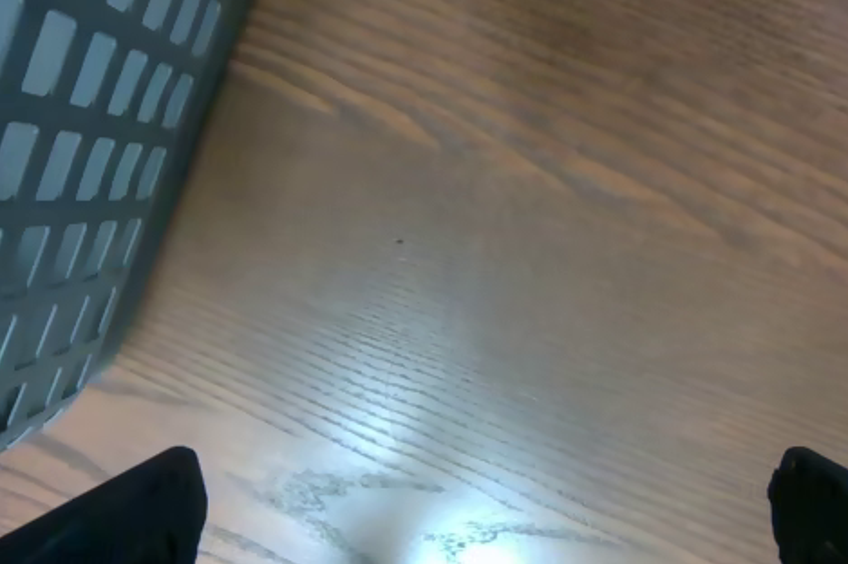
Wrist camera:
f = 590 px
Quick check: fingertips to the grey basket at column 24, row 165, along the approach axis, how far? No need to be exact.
Approx. 11 centimeters.
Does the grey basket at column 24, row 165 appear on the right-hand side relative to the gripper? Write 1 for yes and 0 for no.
0
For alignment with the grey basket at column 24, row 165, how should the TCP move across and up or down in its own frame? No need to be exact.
Left by 15 centimeters, up by 2 centimeters.
